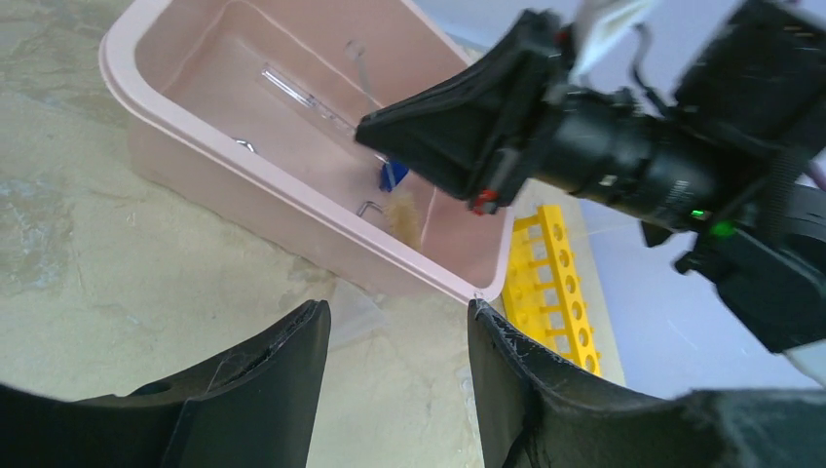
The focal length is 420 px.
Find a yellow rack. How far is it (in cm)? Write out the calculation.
Position in the image: (535, 307)
Opposite edges: (505, 307), (578, 288)
Size in the image = √((578 − 505)² + (307 − 288)²) = 75 px
Physical size ≈ 9.5 cm
Depth = focal length × physical size / size in the image = 420 × 9.5 / 75 = 53.2 cm
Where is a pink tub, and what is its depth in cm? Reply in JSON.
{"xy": [210, 62], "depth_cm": 36.3}
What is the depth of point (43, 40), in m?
0.296
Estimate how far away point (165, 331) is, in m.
0.303
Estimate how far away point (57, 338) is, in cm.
26.5
